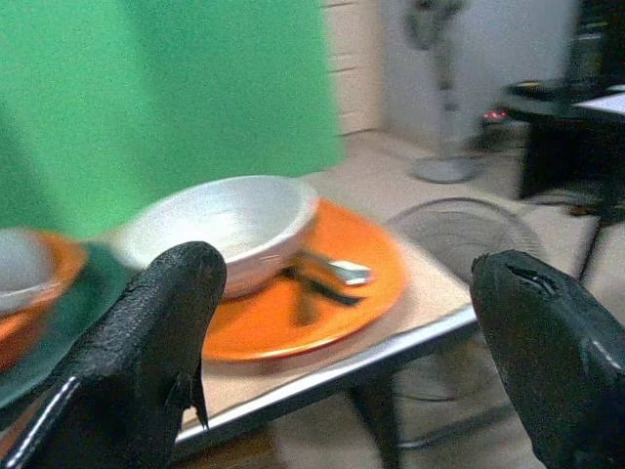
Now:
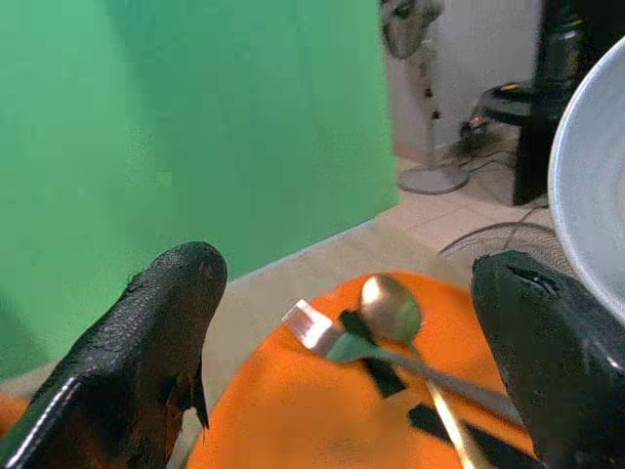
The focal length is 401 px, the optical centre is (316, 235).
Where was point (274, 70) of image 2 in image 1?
[234, 35]
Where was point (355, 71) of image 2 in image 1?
[298, 41]
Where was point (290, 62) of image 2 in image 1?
[246, 30]
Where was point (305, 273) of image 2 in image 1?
hidden
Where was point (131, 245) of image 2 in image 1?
[126, 150]
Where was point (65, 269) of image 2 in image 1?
[81, 160]
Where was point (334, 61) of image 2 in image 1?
[281, 32]
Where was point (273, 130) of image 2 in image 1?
[233, 79]
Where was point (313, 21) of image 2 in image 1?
out of view
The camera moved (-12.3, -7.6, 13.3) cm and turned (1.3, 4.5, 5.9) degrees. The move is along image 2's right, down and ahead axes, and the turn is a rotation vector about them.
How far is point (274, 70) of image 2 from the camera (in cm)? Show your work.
Match in image 1: (234, 35)
Lens distortion: small
With the camera's turn undone = (234, 35) rotated by (-1.3, -4.5, -5.9) degrees = (182, 53)
Parallax in x = 182 - 274 = -92 px
Pixels from centre = 182 - 316 = -134 px
Depth = (focal length * move right - pixels from centre * move ahead) / parallax = (401 * (-12.3) - (-134) * 13.3) / (-92) = (-4932.3 - (-1782.2)) / (-92) = -3150.1 / (-92) = 34.2 cm
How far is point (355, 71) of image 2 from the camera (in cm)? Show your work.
Match in image 1: (298, 41)
Lens distortion: small
With the camera's turn undone = (298, 41) rotated by (-1.3, -4.5, -5.9) degrees = (247, 55)
Parallax in x = 247 - 355 = -108 px
Pixels from centre = 247 - 316 = -69 px
Depth = (focal length * move right - pixels from centre * move ahead) / parallax = (401 * (-12.3) - (-69) * 13.3) / (-108) = (-4932.3 - (-917.7)) / (-108) = -4014.6 / (-108) = 37.2 cm
